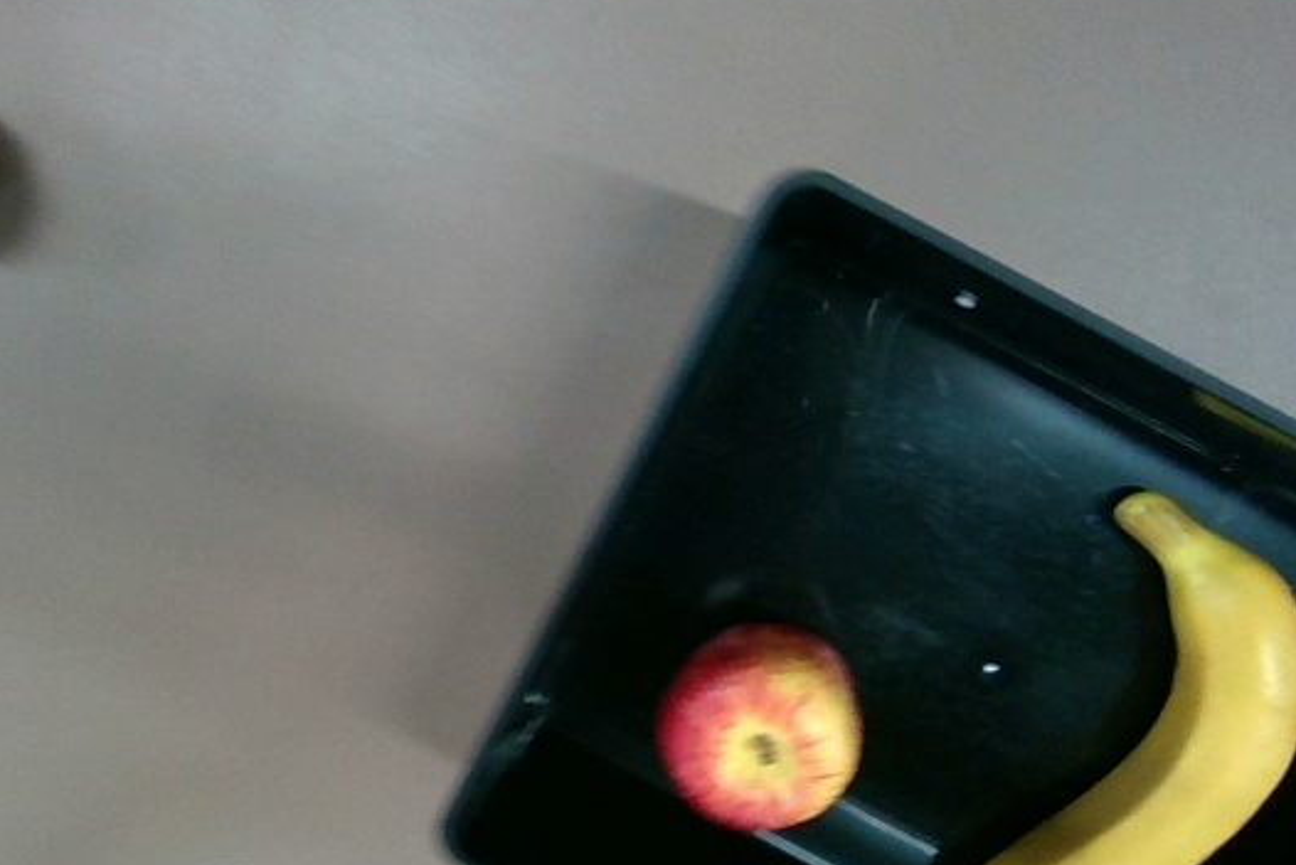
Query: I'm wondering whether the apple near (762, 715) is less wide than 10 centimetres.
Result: yes
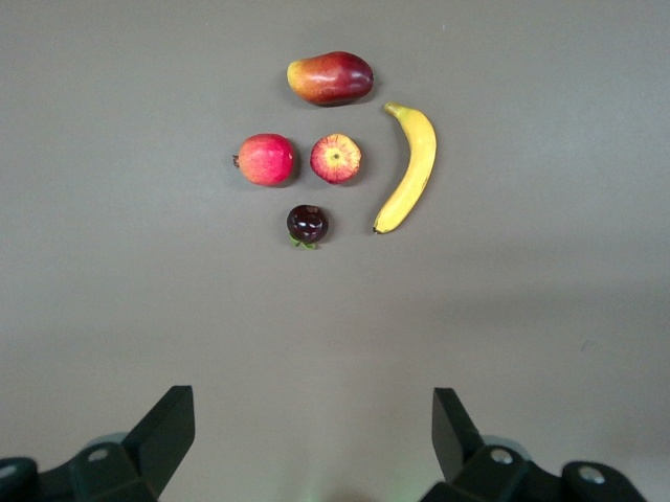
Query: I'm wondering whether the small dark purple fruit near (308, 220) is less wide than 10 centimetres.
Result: yes
